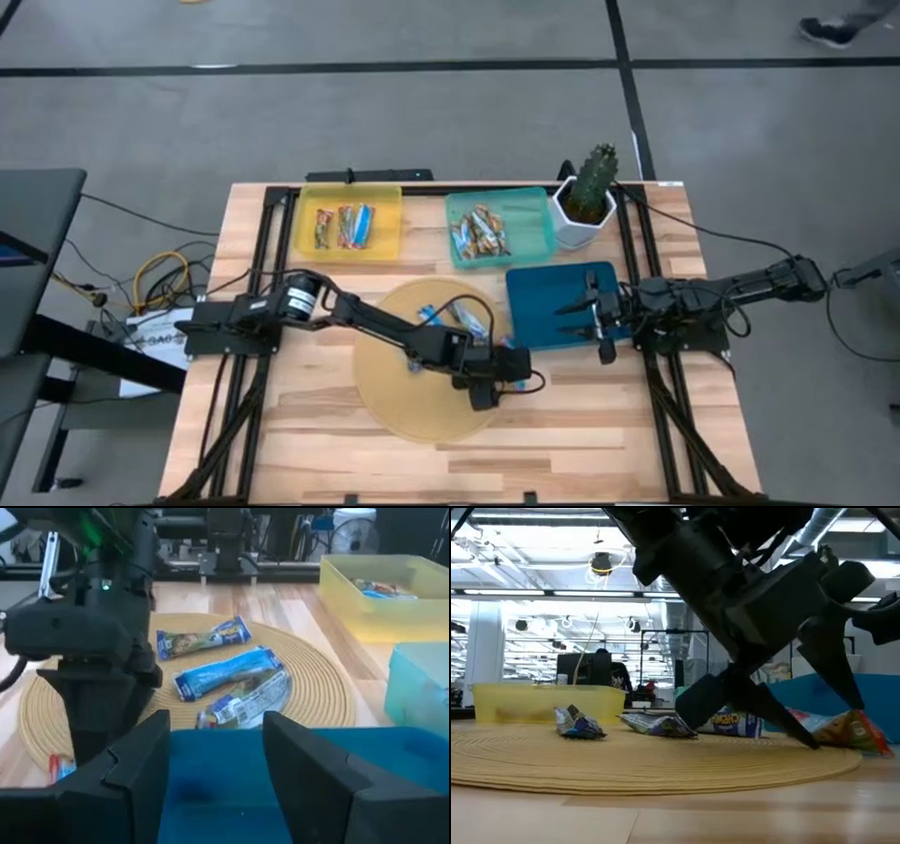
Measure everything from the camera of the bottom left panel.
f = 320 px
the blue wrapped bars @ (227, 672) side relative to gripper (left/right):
Right
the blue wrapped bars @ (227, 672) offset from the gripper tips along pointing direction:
9.4 in
